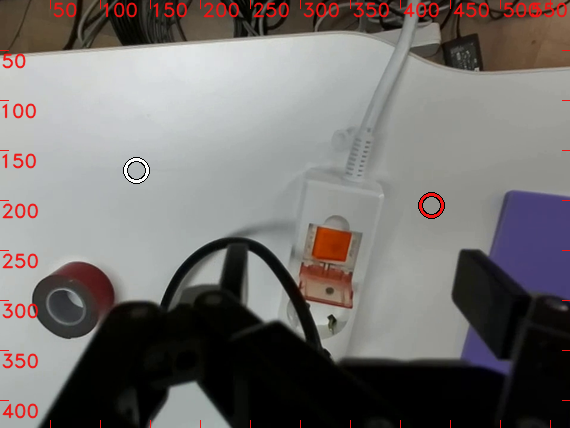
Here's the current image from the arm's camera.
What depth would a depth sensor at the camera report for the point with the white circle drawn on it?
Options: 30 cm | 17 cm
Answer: 30 cm
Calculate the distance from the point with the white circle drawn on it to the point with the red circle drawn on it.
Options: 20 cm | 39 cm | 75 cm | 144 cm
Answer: 20 cm
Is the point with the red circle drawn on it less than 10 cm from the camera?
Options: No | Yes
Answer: No
